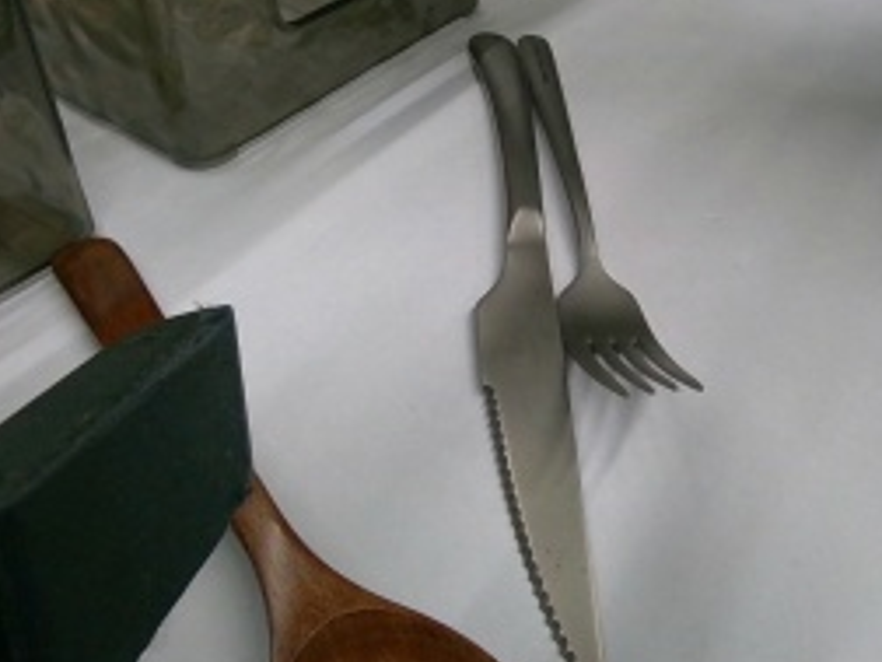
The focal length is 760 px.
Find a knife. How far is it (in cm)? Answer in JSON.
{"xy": [523, 359], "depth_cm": 18.5}
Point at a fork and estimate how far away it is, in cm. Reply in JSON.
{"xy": [614, 348], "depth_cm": 19.1}
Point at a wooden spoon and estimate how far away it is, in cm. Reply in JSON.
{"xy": [362, 653], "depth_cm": 12.4}
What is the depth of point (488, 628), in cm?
14.3
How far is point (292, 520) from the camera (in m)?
0.152
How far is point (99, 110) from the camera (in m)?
0.226
